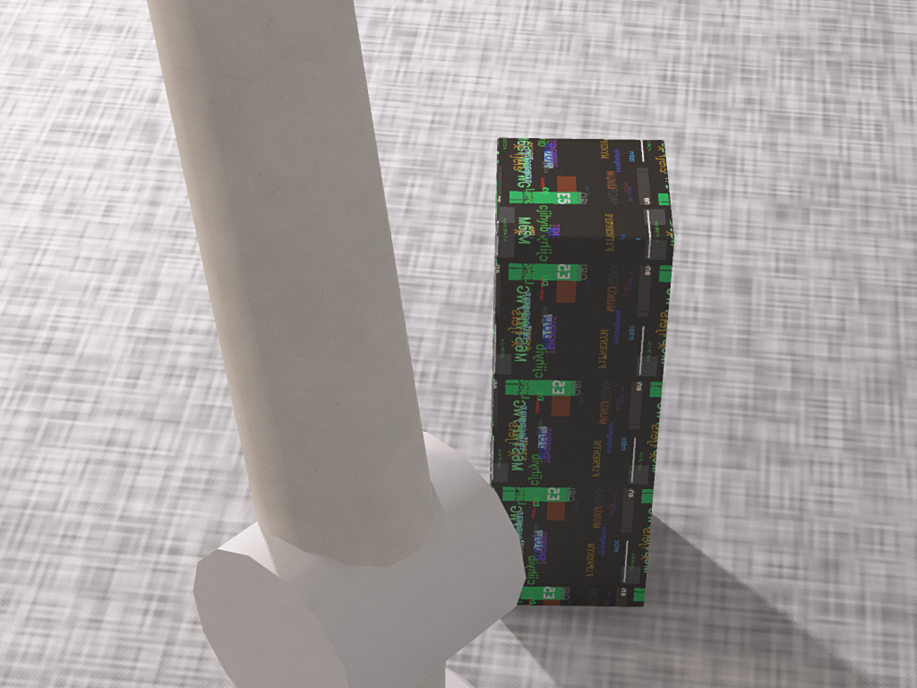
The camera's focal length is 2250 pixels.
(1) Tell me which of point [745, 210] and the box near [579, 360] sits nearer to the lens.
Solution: box near [579, 360]
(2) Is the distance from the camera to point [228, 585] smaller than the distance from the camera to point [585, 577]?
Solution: yes
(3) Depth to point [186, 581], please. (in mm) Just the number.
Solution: 1056
